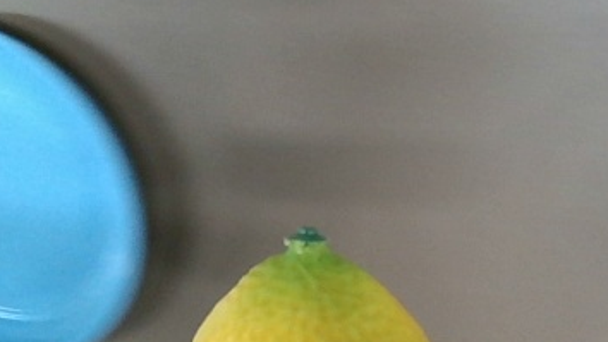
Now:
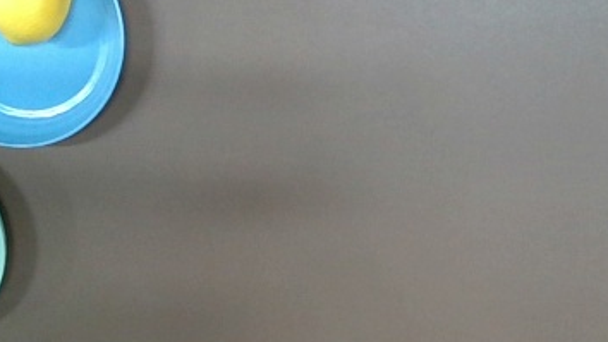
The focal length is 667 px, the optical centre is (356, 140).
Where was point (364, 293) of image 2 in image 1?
out of view
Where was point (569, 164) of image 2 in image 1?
out of view
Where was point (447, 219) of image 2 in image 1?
out of view
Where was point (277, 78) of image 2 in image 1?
[390, 268]
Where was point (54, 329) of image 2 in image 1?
out of view
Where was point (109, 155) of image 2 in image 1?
out of view
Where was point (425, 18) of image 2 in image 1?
out of view
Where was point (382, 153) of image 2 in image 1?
out of view
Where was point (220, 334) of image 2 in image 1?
out of view
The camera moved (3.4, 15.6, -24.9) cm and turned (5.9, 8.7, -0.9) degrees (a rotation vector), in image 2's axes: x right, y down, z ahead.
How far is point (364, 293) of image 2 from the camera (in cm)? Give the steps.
Match in image 1: out of view, so can't triangulate
Estimated depth: about 61.8 cm
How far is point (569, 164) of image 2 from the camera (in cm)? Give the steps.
Match in image 1: out of view, so can't triangulate
Estimated depth: about 58.4 cm
